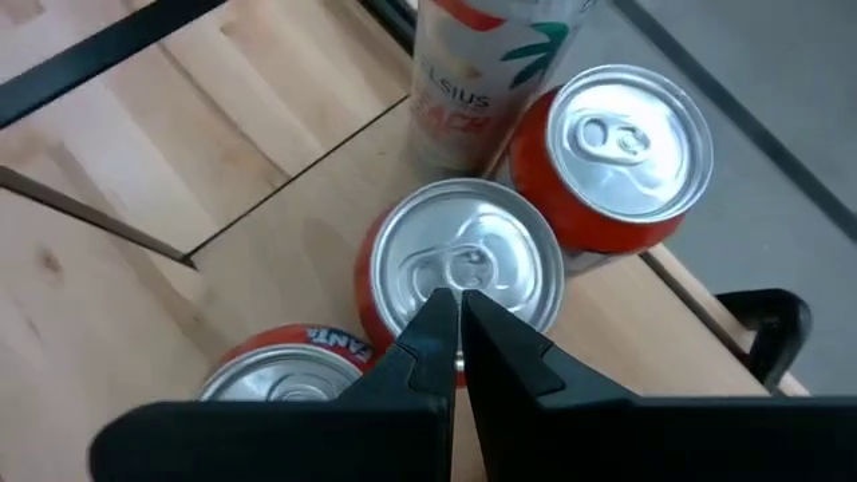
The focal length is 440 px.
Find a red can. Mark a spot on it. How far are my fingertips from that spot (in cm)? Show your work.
Where the fingertips would meet: pixel (468, 311), depth ≈ 10.9 cm
Red can: pixel (465, 265), depth ≈ 12.0 cm
Forward = object depth − fingertip depth = 12.0 − 10.9 = 1.1 cm
Right of the fingertips ≈ 0.0 cm
Down from the fingertips ≈ -1.1 cm
Total distance = √(forward² + right² + down²) = √(1.1² + 0.0² + (-1.1)²) = 1.6 cm
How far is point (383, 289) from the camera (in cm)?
11.5
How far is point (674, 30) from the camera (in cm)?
137.2
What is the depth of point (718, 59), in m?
1.357
